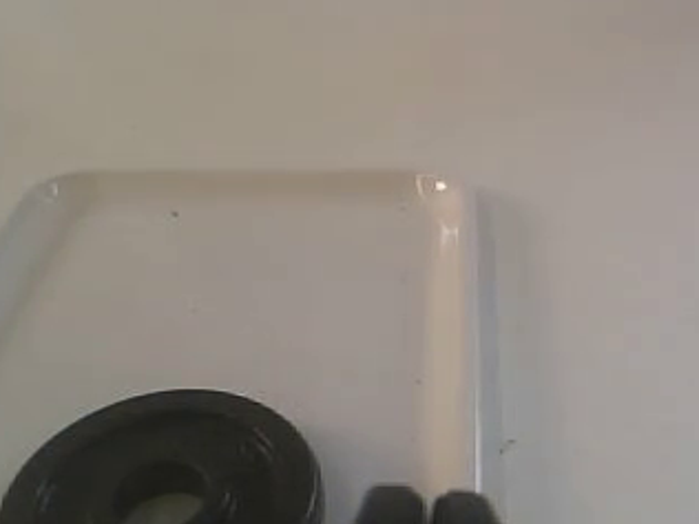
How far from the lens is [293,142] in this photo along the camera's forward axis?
52.8cm

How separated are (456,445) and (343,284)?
10.0 cm

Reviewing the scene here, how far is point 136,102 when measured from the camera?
1.882 feet

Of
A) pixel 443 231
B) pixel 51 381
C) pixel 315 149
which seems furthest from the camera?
pixel 315 149

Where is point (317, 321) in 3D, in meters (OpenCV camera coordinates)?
(-0.012, 0.023, 0.414)

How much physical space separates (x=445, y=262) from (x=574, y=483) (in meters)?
0.125

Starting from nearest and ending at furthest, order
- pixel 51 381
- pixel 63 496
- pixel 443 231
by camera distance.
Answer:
pixel 63 496
pixel 51 381
pixel 443 231

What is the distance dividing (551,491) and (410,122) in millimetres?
246

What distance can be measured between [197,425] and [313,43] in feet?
1.048

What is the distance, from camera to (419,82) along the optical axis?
57.1 cm

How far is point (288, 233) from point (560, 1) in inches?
10.82

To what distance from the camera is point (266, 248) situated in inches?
17.96

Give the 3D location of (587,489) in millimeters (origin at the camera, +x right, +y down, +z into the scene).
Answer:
(74, 71, 337)

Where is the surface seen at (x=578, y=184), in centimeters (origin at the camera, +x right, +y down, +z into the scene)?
(10.2, -3.5, 47.9)

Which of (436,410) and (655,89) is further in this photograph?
(655,89)

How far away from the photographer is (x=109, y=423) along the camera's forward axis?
358 mm

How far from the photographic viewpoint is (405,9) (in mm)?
649

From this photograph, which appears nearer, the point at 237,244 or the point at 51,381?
the point at 51,381

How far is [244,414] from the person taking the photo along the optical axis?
0.357m

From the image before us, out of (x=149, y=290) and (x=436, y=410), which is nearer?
(x=436, y=410)

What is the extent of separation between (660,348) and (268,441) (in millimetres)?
146

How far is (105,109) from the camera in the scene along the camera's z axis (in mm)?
569

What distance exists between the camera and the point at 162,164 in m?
0.521
